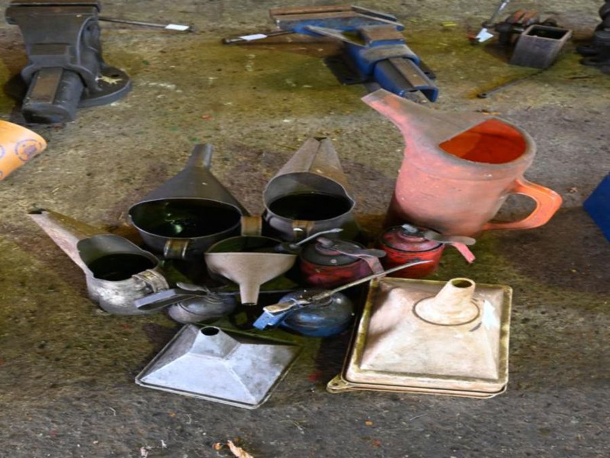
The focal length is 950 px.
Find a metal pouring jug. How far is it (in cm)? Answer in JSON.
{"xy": [459, 170], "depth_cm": 148.2}
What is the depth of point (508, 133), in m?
1.588
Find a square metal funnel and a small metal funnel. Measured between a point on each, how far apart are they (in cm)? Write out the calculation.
Square metal funnel: pixel (428, 342), depth ~ 137.9 cm
Small metal funnel: pixel (220, 366), depth ~ 138.4 cm
Gap in the image plane ~ 30.5 cm
Depth gap = 138.4 - 137.9 = 0.5 cm
Distance = sqrt(gap in the image plane**2 + depth gap**2) = sqrt(30.5**2 + 0.5**2) = 30.5 cm
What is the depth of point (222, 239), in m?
1.544
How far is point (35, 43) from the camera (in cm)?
214.0
